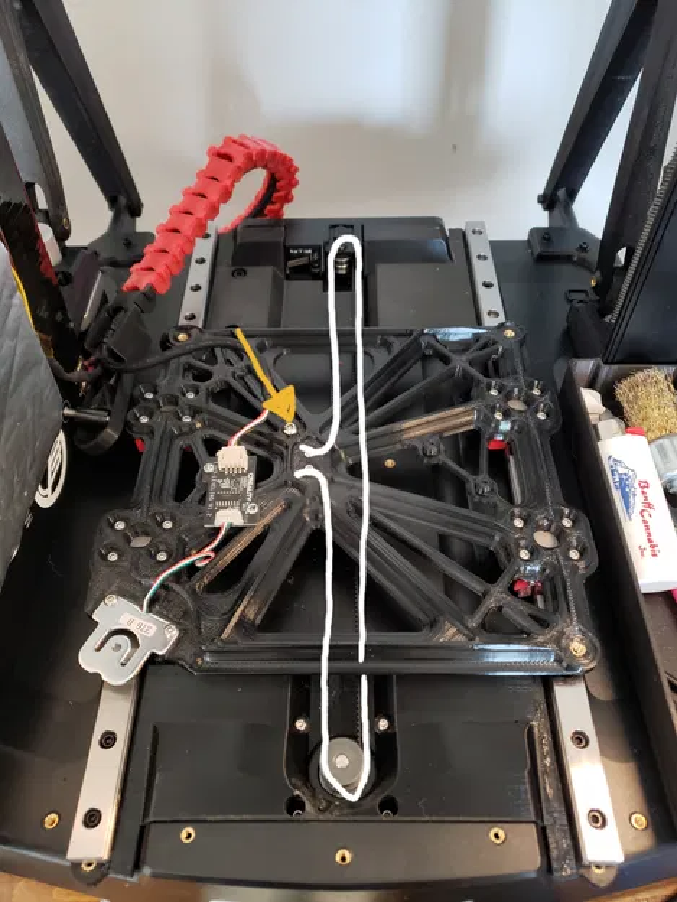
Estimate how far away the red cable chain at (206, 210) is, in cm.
41.0
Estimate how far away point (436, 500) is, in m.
0.299
